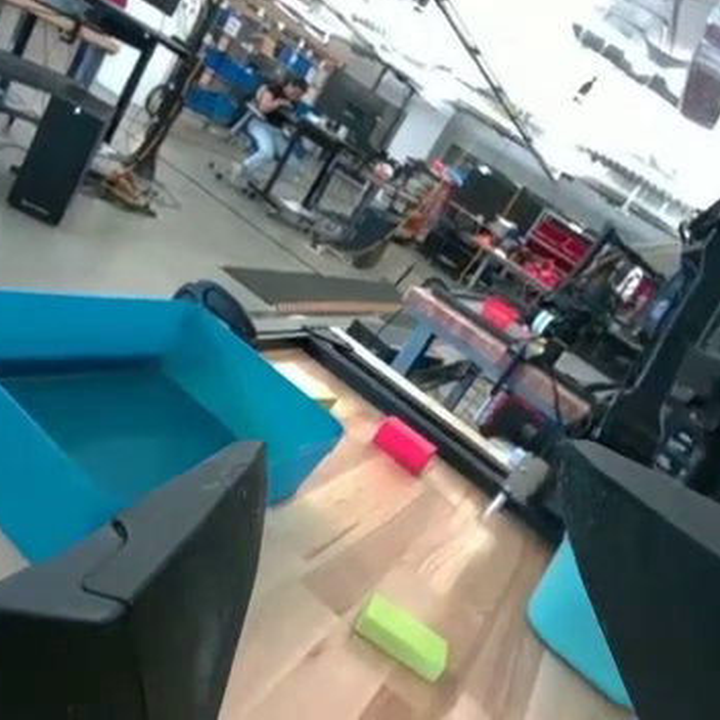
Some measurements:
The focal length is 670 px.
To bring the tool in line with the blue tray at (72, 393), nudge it left.
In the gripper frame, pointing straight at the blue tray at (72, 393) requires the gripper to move down.
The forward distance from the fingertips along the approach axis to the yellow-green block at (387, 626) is 24.4 centimeters.
